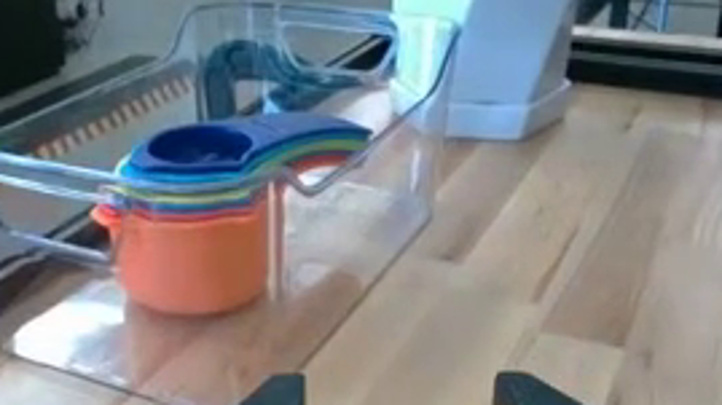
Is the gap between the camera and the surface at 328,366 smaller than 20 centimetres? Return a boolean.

False

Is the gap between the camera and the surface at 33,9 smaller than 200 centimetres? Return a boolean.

False

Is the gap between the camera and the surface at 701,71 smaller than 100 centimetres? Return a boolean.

True

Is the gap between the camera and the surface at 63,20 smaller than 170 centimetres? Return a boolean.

False

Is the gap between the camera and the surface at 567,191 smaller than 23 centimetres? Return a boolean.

False

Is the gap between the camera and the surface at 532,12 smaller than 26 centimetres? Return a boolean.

False

